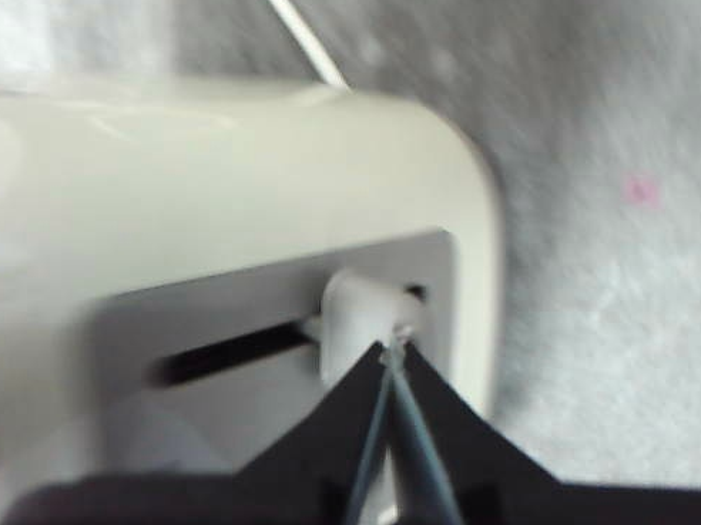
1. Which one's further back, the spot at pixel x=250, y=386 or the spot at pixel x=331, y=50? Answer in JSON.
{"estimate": "spot at pixel x=331, y=50"}
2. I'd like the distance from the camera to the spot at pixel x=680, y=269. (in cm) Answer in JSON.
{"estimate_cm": 18.2}
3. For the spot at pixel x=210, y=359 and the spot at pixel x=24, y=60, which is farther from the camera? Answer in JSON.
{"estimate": "spot at pixel x=24, y=60"}
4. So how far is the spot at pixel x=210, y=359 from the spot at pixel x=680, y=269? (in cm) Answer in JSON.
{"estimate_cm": 13.4}
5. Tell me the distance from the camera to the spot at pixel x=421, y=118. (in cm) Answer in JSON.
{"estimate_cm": 20.2}
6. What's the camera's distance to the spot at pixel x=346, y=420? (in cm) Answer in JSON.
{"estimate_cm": 9.6}
